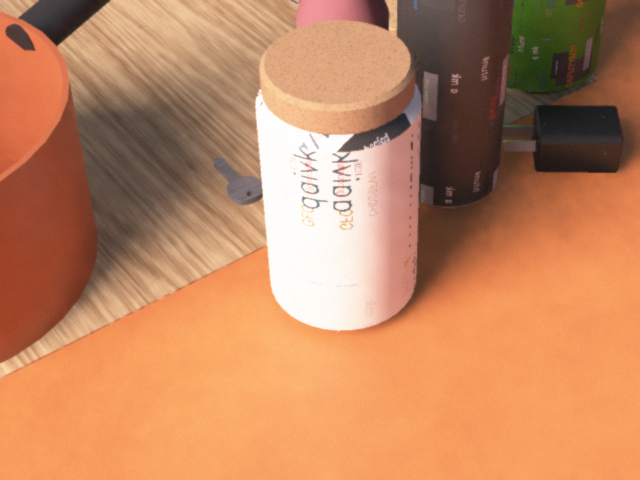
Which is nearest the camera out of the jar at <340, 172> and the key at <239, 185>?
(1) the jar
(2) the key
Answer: (1) the jar
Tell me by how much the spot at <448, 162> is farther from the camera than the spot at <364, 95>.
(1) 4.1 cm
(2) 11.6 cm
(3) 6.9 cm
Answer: (2) 11.6 cm
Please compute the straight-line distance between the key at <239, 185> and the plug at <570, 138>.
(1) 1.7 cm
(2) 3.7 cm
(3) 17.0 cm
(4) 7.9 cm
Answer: (3) 17.0 cm
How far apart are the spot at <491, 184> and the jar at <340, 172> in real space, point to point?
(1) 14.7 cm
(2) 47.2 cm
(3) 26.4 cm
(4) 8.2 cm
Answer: (1) 14.7 cm
